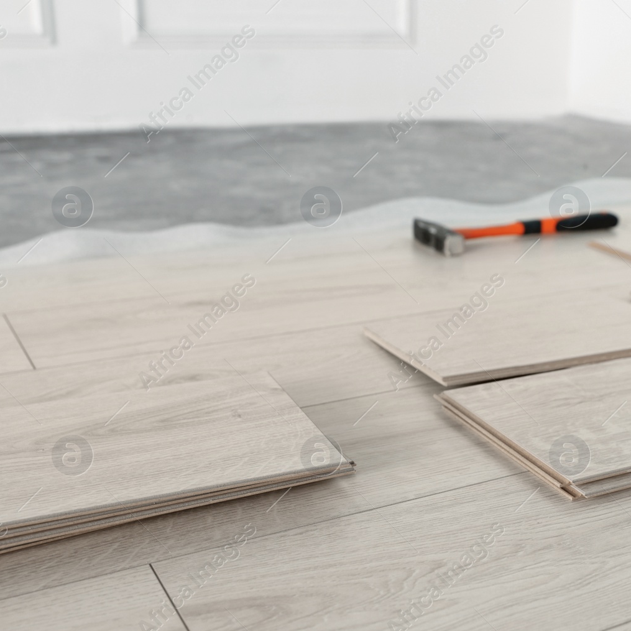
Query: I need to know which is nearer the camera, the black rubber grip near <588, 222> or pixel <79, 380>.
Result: pixel <79, 380>
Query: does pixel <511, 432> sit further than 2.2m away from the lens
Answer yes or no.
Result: No.
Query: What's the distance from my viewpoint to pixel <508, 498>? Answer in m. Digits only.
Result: 1.17
